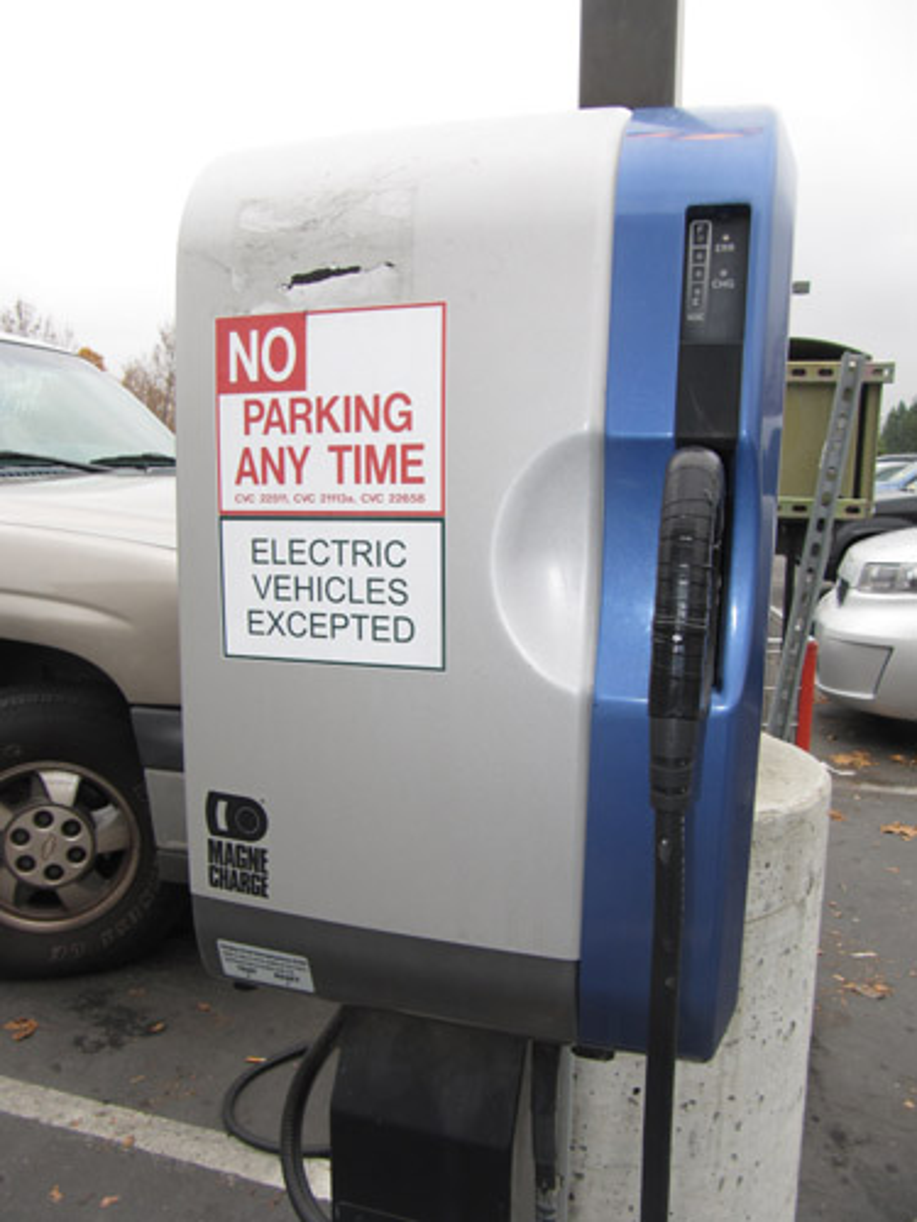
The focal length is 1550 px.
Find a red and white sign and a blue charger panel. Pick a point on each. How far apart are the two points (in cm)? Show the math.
Red and white sign: pixel (333, 485), depth ≈ 107.6 cm
Blue charger panel: pixel (632, 507), depth ≈ 102.8 cm
Difference across the image ≈ 20.2 cm
Depth difference = 107.6 - 102.8 = 4.8 cm
Total distance = √(difference across the image² + depth difference²) = √(20.2² + 4.8²) = 20.8 cm
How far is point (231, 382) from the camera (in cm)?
109.0
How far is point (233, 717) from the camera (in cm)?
110.7
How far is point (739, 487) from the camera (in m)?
1.02
